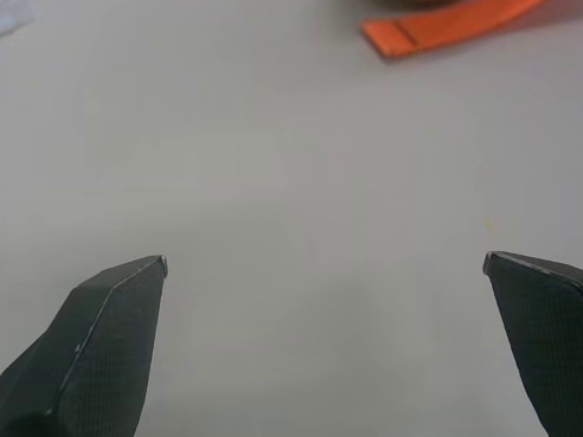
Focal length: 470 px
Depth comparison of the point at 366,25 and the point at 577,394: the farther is the point at 366,25.
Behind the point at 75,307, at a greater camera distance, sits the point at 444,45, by 14 cm.
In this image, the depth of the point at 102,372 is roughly 6 cm.
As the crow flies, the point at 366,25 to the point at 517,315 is 17 cm.
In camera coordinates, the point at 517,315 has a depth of 9 cm.
